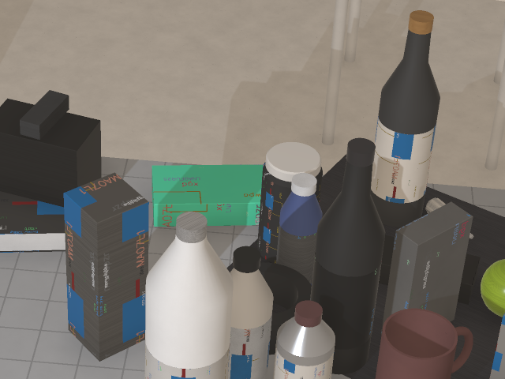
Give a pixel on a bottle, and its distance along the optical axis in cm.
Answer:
[249, 317], 151.8 cm

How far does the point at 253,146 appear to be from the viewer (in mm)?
3230

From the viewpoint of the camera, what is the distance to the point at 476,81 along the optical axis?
11.510ft

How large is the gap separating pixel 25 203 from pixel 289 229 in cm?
36.8

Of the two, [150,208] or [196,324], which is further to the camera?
[150,208]

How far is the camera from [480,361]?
5.493 feet

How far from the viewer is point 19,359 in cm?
163.6

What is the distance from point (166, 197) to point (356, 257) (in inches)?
15.05

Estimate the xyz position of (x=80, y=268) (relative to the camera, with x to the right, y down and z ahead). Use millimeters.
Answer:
(-195, 90, 1591)

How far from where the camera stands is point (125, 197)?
1.56 m

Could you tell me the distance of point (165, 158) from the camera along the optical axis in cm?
317.4

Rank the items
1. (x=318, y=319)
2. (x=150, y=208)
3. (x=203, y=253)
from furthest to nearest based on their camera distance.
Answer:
(x=150, y=208)
(x=318, y=319)
(x=203, y=253)

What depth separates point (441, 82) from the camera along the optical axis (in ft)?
11.47

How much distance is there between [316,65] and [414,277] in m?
1.96

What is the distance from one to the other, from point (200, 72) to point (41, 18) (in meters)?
0.48

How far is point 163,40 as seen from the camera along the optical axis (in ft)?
11.78

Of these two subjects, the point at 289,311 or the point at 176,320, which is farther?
the point at 289,311

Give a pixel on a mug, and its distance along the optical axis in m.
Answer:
[420, 342], 1.617 m

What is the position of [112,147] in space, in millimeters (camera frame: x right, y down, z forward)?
(-320, -97, 3198)
